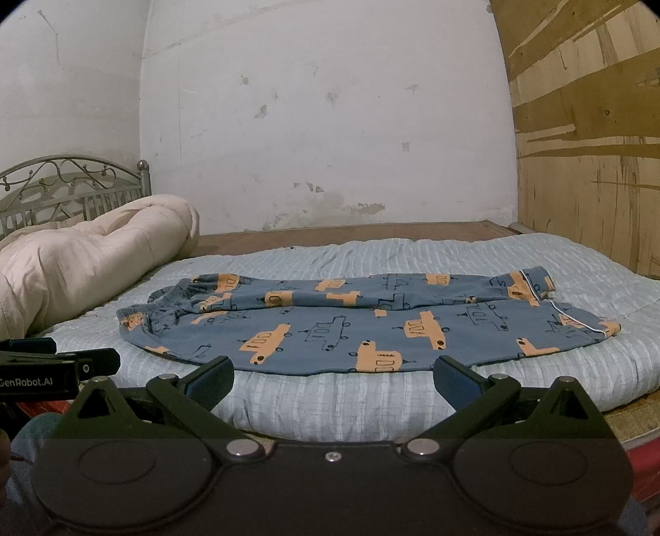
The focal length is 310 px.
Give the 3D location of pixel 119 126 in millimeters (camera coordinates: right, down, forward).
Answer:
(-1351, -988, 1394)

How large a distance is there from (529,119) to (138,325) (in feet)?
5.086

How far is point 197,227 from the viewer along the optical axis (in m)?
1.094

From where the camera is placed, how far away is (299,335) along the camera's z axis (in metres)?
0.348

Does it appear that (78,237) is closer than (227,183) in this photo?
Yes

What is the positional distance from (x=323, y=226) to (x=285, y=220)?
0.217 meters

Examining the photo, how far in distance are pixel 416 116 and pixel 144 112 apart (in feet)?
5.648

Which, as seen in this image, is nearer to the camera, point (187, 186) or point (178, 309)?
point (178, 309)

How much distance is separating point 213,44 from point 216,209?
1.070 metres

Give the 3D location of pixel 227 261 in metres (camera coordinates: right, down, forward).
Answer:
(-0.284, -0.062, 0.781)

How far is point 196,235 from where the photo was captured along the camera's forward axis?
1.095 metres

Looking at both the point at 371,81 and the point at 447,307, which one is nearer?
the point at 447,307

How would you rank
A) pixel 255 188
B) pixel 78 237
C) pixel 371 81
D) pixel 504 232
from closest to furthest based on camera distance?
pixel 78 237 < pixel 504 232 < pixel 371 81 < pixel 255 188

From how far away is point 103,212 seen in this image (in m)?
1.359

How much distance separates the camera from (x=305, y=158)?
1.514m

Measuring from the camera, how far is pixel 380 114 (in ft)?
4.498

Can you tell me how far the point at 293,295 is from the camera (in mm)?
435

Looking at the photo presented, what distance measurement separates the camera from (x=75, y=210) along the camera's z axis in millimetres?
1169

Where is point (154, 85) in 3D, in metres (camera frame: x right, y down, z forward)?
(-1.197, -1.321, 1.466)

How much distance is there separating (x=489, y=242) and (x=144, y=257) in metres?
0.910

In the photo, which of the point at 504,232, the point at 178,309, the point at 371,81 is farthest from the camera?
the point at 371,81

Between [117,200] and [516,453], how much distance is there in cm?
203.5

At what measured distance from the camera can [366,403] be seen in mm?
241
